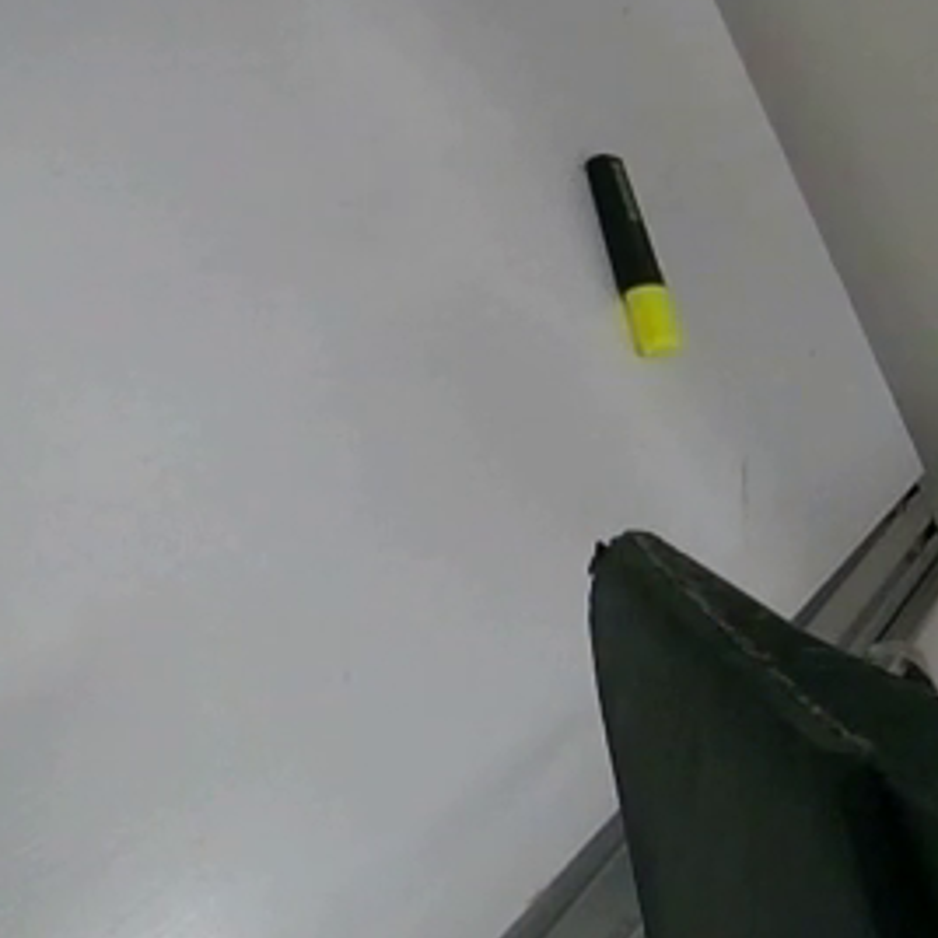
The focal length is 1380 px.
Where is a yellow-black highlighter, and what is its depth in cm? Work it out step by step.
Location: (652, 316)
Edge pixels: (602, 154), (663, 355)
Size in the image = √((663 - 602)² + (355 - 154)²) = 210 px
Physical size ≈ 10.6 cm
Depth = focal length × physical size / size in the image = 1380 × 10.6 / 210 = 69.7 cm
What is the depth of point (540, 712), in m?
0.54
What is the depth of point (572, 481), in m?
0.60
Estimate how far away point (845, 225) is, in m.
0.92
